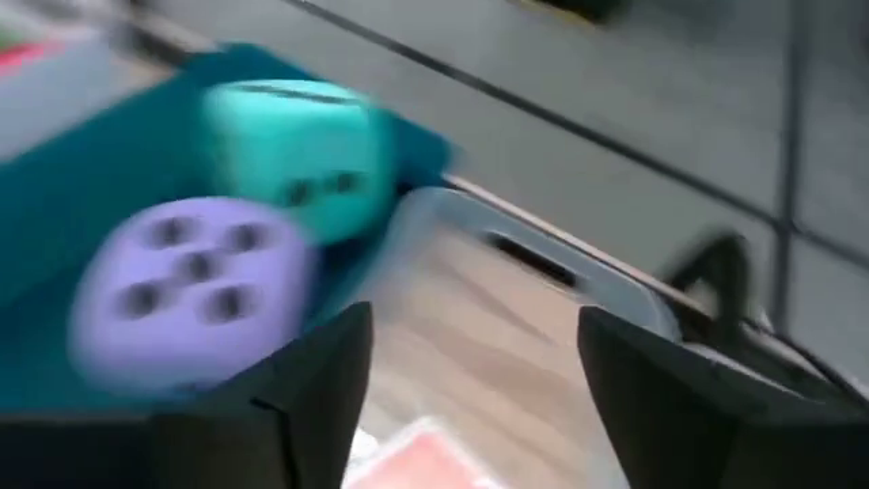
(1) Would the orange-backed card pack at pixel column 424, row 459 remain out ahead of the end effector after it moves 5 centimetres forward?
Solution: yes
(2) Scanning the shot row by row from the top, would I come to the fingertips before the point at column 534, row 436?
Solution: yes
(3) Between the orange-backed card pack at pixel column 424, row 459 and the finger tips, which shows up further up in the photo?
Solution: the finger tips
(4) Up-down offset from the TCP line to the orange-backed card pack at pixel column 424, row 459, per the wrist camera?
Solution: down: 11.8 centimetres
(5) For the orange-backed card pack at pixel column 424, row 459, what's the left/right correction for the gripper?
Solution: left: 1.6 centimetres
